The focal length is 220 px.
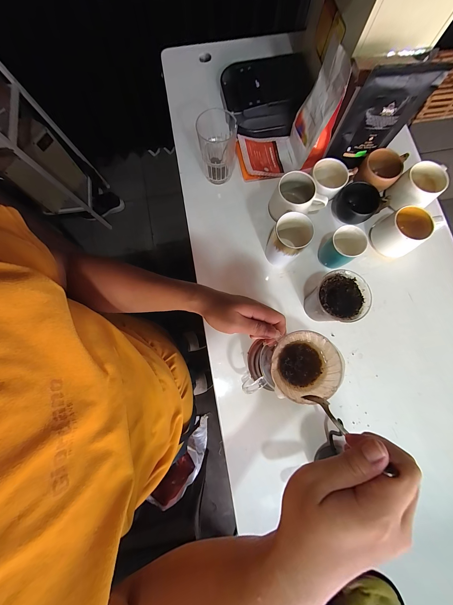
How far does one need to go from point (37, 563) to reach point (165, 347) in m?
0.300

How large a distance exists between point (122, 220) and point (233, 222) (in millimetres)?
1326

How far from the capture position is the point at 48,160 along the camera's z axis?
1.105 m

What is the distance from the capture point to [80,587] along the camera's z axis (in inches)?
6.27

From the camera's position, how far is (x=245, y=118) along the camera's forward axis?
0.532 meters

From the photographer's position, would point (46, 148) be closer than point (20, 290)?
No

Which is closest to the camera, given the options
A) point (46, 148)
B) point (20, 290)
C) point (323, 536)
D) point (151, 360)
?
point (323, 536)

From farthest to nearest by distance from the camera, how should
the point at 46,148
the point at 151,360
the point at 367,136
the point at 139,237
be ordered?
the point at 139,237 > the point at 46,148 > the point at 367,136 > the point at 151,360

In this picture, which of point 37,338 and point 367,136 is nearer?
point 37,338

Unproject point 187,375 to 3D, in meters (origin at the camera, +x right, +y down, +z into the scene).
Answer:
(-0.081, 0.152, 0.452)

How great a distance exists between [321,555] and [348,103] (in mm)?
639

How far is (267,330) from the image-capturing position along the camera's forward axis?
0.299m

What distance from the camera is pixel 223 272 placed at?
49.8 cm

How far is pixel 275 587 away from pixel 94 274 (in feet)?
1.230

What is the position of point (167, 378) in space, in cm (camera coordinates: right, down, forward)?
(-9.4, 12.2, 34.8)

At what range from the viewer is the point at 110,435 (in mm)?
218

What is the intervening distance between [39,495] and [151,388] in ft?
0.518

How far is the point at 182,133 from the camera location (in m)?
0.583

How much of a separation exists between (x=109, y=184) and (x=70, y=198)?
455 mm

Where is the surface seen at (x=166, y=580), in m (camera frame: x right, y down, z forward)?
(-0.061, 0.285, 0.221)

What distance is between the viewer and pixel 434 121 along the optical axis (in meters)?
1.276

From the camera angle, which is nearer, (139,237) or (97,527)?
(97,527)

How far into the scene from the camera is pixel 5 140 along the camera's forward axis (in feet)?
2.806
